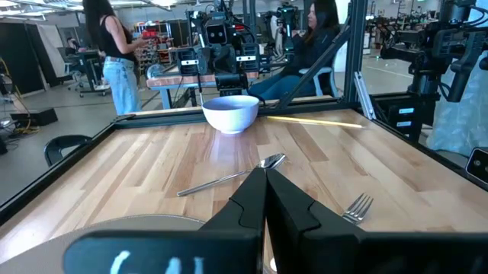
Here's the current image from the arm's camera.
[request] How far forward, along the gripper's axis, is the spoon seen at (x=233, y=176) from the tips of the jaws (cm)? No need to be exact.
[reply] 30 centimeters
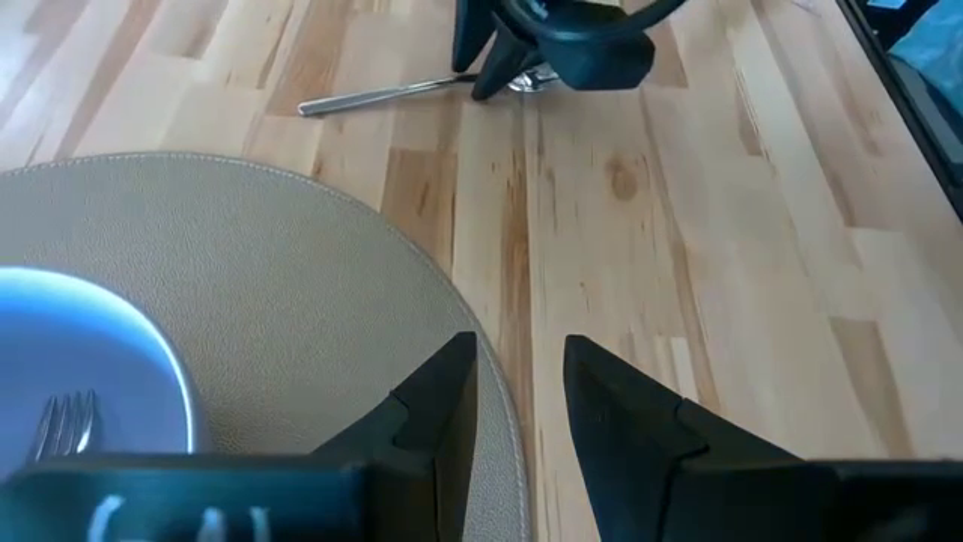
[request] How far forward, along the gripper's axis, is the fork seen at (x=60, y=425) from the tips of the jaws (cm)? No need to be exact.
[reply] 7 centimeters
